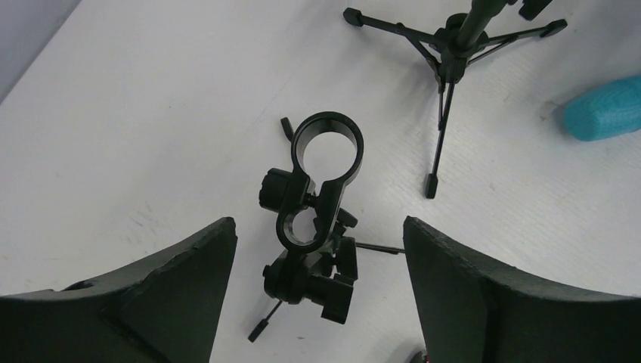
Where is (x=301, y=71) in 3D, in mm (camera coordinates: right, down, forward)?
(-23, -114, 328)

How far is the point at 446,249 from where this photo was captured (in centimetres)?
10.3

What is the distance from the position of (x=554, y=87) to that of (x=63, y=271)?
0.529 m

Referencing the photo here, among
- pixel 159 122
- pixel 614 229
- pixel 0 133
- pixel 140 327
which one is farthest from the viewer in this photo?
pixel 0 133

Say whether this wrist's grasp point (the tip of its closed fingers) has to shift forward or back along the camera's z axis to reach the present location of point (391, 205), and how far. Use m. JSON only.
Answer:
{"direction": "forward", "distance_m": 0.159}

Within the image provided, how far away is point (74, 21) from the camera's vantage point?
0.368 m

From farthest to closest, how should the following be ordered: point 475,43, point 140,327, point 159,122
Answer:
point 159,122, point 475,43, point 140,327

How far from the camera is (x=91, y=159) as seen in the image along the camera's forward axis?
0.356 meters

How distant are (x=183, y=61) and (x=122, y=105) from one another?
0.272ft

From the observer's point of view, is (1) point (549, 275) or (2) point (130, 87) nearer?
(1) point (549, 275)

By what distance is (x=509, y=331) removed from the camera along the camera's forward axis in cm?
6.7

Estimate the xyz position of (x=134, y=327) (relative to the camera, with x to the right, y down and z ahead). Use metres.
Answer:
(-0.040, 0.030, 0.069)

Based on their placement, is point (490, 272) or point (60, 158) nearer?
point (490, 272)

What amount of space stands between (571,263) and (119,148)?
1.495 ft

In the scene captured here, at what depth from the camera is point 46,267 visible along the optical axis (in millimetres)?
357

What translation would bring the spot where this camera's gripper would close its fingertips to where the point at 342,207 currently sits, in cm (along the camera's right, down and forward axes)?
(1.9, 0.3, 16.5)

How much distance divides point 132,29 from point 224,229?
34.3 cm

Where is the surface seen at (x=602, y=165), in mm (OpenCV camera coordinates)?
(244, -18, 285)

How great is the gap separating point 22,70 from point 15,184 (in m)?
0.139

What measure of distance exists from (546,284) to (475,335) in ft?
0.070

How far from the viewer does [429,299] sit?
116 millimetres

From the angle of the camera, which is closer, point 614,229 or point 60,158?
point 614,229

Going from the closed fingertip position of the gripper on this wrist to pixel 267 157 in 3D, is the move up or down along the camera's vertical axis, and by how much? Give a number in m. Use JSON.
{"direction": "up", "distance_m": 0.046}

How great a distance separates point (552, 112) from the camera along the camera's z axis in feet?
0.962

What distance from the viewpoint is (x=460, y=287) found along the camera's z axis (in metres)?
0.090

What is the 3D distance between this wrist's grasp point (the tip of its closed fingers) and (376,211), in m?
0.169

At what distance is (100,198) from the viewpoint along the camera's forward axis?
35.2 centimetres
